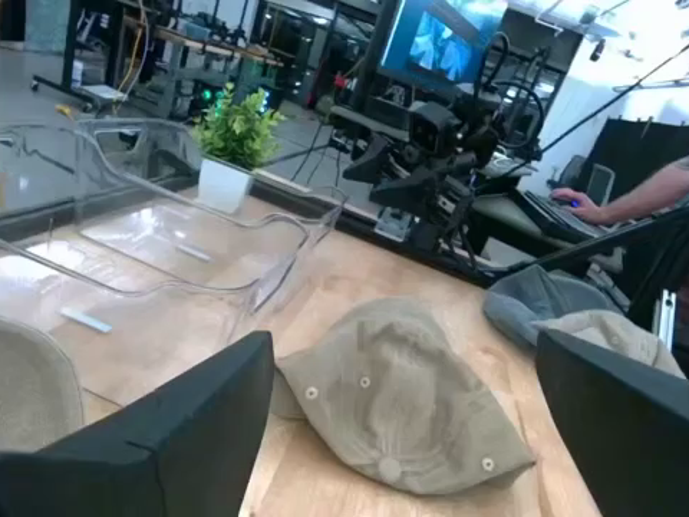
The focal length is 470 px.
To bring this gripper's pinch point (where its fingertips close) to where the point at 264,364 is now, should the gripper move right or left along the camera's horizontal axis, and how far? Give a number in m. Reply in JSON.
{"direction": "left", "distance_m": 0.030}

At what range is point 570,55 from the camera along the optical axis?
3992 mm

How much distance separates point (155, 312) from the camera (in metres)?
0.394

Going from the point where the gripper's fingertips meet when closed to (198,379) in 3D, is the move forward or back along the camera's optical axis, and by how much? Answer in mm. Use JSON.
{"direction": "back", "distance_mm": 29}

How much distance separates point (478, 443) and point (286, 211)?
1.776 ft

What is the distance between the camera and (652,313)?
712 mm

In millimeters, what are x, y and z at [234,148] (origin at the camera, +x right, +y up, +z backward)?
(-151, 151, -645)

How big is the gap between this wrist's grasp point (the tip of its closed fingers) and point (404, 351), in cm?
21.6

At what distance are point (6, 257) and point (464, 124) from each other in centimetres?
49.5

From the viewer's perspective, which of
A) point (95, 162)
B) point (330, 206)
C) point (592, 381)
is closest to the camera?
point (592, 381)

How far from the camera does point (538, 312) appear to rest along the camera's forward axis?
621 mm

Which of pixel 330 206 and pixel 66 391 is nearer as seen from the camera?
pixel 66 391

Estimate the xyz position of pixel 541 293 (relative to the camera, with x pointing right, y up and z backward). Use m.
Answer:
(0.275, -0.049, -0.638)

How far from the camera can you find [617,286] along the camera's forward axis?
0.810 m

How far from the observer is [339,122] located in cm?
124.6

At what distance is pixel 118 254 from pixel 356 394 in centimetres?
28.5

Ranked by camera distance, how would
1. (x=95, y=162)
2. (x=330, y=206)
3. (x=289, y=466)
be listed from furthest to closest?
(x=330, y=206) → (x=95, y=162) → (x=289, y=466)

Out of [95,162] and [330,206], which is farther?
[330,206]

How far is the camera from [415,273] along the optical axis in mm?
697

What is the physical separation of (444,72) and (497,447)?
139.8 cm

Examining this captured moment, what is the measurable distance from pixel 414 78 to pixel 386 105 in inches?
7.49

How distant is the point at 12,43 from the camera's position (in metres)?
4.948

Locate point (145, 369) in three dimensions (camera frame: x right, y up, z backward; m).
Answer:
(-0.140, -0.078, -0.329)

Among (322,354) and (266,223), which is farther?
(266,223)

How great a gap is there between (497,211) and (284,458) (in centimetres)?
92.1

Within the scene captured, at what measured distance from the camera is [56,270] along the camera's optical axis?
1.300 ft

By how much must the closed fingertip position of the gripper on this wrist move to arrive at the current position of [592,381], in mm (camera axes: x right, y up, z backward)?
(32, -2, 27)
